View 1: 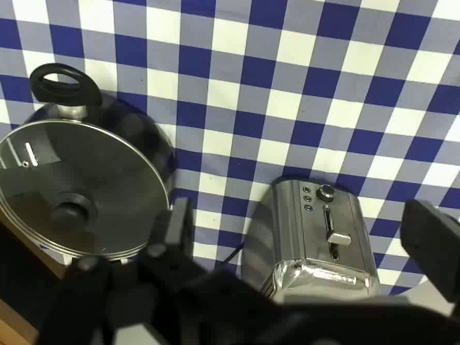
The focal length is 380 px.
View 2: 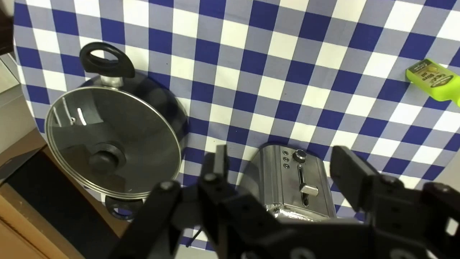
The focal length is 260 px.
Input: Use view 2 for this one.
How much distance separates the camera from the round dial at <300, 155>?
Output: about 52.8 cm
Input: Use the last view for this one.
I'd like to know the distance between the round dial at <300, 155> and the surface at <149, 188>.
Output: about 31.9 cm
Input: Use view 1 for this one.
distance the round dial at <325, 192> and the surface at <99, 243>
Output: about 36.5 cm
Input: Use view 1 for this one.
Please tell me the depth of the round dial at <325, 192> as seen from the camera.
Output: about 57.7 cm
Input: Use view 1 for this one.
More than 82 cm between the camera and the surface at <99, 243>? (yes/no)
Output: no
